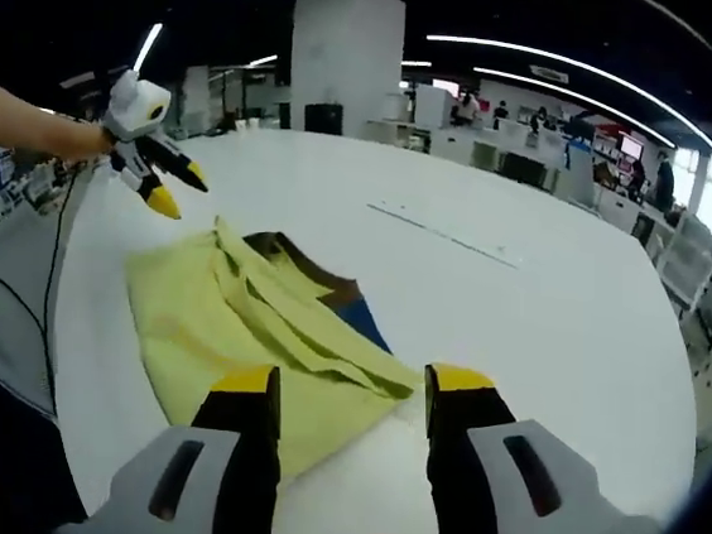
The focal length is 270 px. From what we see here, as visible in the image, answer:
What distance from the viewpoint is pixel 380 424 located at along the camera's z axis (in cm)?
17.3

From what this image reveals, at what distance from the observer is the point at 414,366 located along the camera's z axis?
21.8 centimetres

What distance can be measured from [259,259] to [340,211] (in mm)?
210

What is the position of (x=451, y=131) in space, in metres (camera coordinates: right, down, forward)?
(0.835, -1.162, 2.001)

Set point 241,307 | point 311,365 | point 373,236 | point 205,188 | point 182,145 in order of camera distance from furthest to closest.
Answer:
point 182,145 > point 373,236 > point 205,188 > point 241,307 > point 311,365

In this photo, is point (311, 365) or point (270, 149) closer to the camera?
point (311, 365)

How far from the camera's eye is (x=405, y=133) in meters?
2.880

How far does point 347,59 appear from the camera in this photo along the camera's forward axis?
90.33 inches

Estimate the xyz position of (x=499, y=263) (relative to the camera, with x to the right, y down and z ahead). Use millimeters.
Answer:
(213, -3, 358)

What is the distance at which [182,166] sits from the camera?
0.288 meters

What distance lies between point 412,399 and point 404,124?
100.15 inches

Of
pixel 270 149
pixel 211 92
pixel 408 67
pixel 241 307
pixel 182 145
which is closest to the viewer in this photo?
pixel 241 307

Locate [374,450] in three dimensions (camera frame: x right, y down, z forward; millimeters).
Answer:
(13, 129, 156)

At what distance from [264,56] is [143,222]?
645.3 cm

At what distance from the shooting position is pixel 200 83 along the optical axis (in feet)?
14.971

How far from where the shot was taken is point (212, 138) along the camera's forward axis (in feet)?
4.283

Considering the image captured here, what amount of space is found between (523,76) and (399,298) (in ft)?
24.087

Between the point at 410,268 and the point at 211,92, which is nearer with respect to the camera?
the point at 410,268

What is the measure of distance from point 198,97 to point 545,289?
7379 mm

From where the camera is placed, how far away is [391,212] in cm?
47.3

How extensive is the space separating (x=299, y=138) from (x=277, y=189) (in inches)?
29.56

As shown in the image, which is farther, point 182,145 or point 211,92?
point 211,92

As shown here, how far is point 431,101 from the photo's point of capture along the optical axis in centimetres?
201.5
